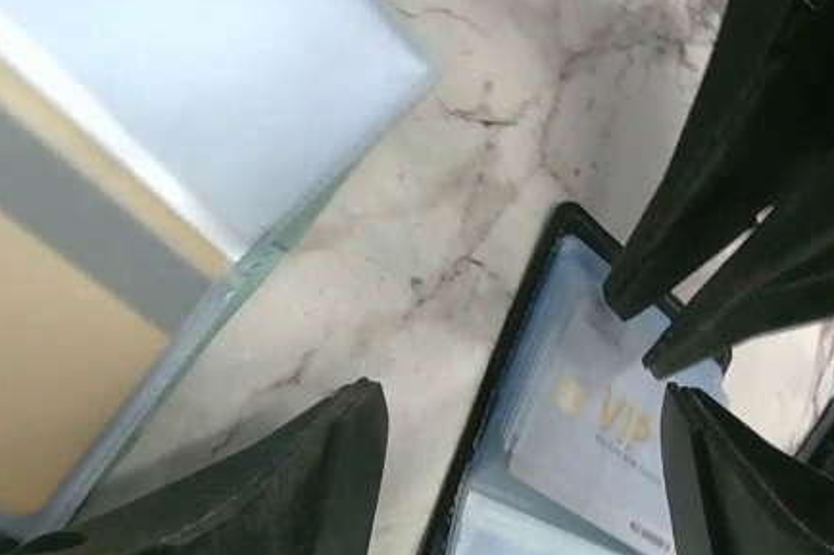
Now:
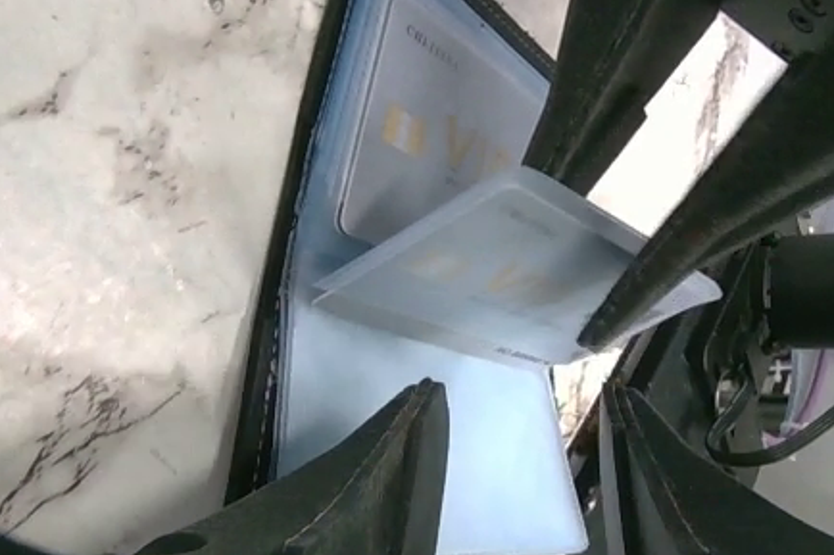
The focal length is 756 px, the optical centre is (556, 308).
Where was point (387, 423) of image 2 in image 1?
on the gripper
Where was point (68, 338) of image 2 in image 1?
hidden
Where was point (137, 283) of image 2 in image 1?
hidden
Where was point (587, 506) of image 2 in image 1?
out of view
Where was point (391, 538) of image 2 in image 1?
on the gripper
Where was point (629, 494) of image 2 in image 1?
on the gripper
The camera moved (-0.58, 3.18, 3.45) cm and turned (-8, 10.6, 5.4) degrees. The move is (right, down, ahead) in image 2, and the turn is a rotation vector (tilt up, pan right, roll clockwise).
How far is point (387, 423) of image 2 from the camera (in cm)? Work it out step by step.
Match in image 1: it moves with the camera, so can't triangulate
Estimated depth ≈ 12.1 cm
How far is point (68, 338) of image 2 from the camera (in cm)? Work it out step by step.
Match in image 1: hidden, so can't triangulate
Estimated depth ≈ 12.0 cm
